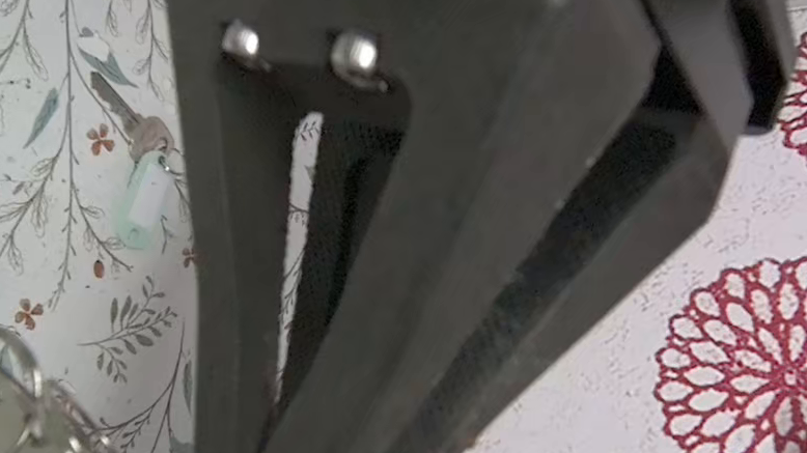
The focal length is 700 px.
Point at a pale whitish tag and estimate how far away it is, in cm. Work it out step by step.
Location: (135, 222)
Edges: (128, 246), (160, 151)
Apparent span = √((160 - 128)² + (246 - 151)²) = 100 px
True span ≈ 4.9 cm
Distance = focal length · true span / apparent span = 700 · 4.9 / 100 = 34.3 cm
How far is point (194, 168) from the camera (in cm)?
9.4
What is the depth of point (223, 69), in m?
0.091
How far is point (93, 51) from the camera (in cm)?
32.8
